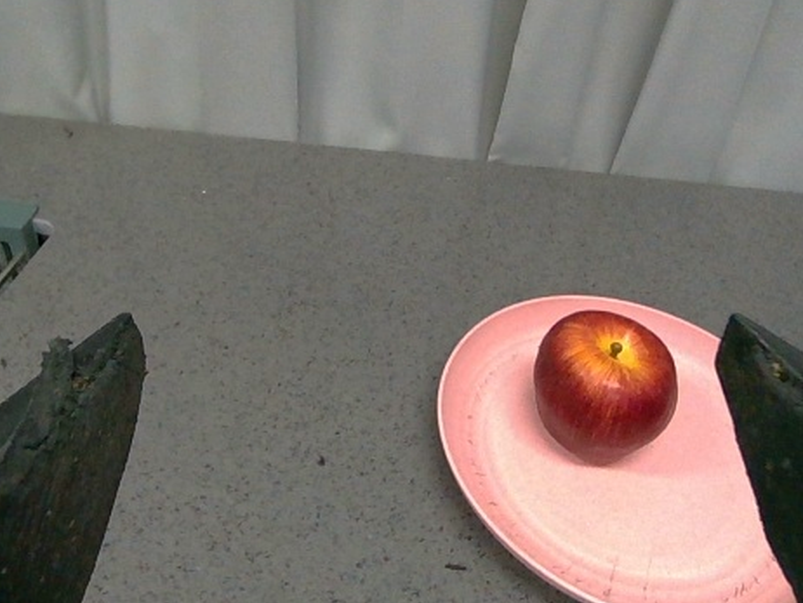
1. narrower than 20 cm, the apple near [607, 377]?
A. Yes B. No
A
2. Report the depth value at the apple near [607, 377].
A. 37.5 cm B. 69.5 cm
A
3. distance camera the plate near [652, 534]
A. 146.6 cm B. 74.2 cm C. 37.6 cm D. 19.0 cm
C
